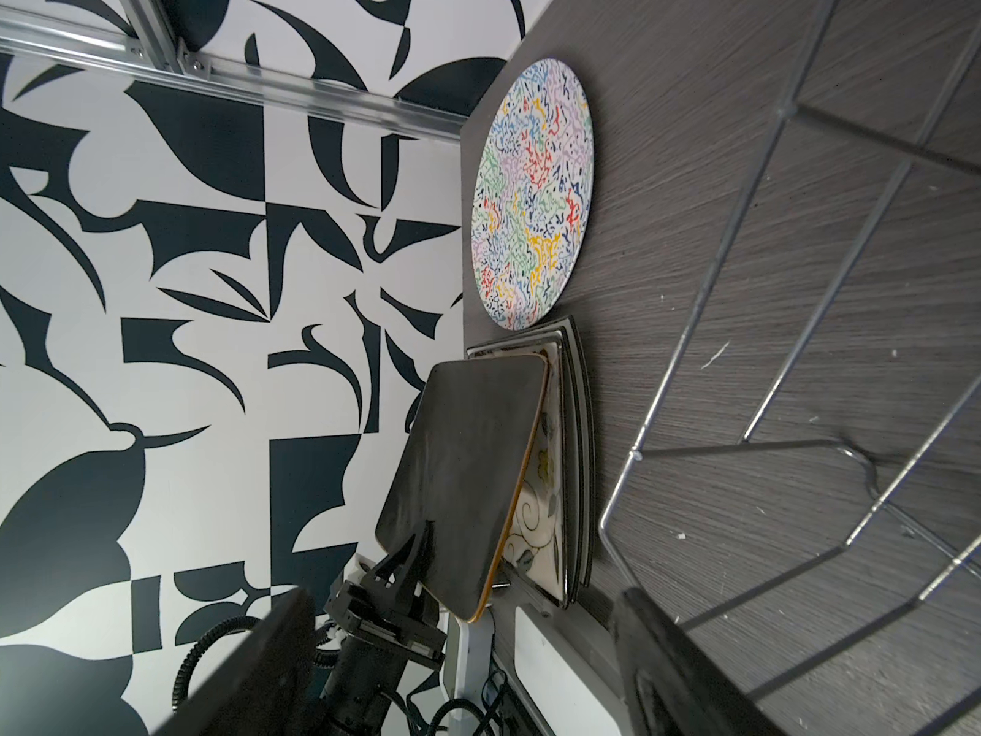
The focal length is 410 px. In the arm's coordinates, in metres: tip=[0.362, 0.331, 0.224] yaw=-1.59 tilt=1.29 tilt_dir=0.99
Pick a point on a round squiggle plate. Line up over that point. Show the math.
Round squiggle plate: at (531, 197)
Where the gripper would land: (952, 521)
Offset right in the picture ≈ -0.284 m
Offset up in the picture ≈ 0.251 m
Picture right, in the arm's axes = (cos(yaw), sin(yaw)) = (cos(-1.59), sin(-1.59)) = (-0.019, -1.000)
Picture up, in the arm's axes = (-sin(yaw), cos(yaw)) = (1.000, -0.019)
Move = offset right × picture right + offset up × picture up = -0.284 × (-0.019, -1.000) + 0.251 × (1.000, -0.019) = (0.256, 0.279) m
New position = tip + move = (0.362, 0.331) + (0.256, 0.279) = (0.618, 0.610) m
Length of the move = √(0.256² + 0.279²) = 0.379 m
Lined up to begin with (within 0.02 m)? 0.379 ≥ 0.02, so no
